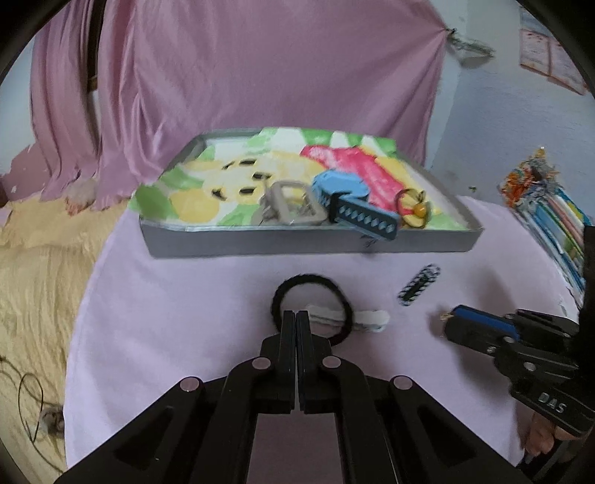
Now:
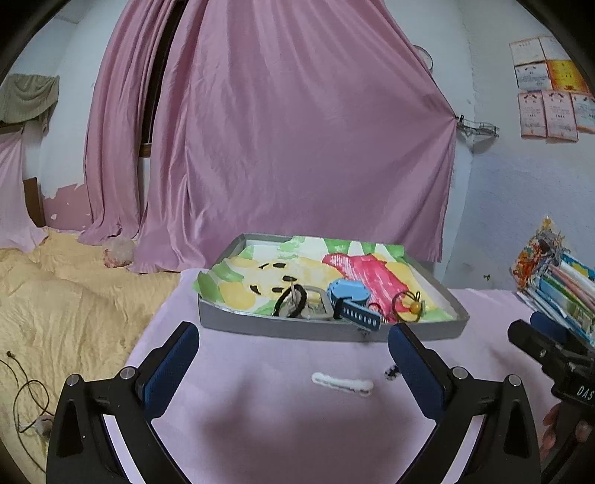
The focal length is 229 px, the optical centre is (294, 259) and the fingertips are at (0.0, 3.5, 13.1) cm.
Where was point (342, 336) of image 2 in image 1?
[339, 246]
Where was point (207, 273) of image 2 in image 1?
[153, 185]
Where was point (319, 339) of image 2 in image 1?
[307, 252]
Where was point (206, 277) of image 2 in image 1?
[152, 190]
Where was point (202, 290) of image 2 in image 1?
[146, 208]
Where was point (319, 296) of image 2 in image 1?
[303, 193]
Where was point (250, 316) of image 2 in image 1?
[211, 231]
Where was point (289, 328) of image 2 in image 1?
[267, 240]
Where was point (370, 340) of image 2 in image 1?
[376, 250]
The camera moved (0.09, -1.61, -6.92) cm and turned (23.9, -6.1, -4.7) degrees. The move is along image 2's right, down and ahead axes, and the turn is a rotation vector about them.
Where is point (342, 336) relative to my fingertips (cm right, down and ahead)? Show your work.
Same point in image 1: (339, 246)
Lens distortion: too large to triangulate
Depth by eye: about 23.3 cm
Right of the camera: about 5.2 cm
Down from the camera: about 8.3 cm
Offset = (right, down, depth) - fingertips = (5.2, 8.3, 23.3) - (0.0, 3.5, 13.1) = (5.2, 4.8, 10.2) cm
Between the fingers? no
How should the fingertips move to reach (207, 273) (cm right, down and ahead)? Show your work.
Same point in image 1: (153, 185)
Lens distortion: too large to triangulate
Depth by eye: about 27.2 cm
Right of the camera: about -10.8 cm
Down from the camera: about 1.7 cm
Offset = (right, down, depth) - fingertips = (-10.8, 1.7, 27.2) - (0.0, 3.5, 13.1) = (-10.8, -1.8, 14.1) cm
Between the fingers? no
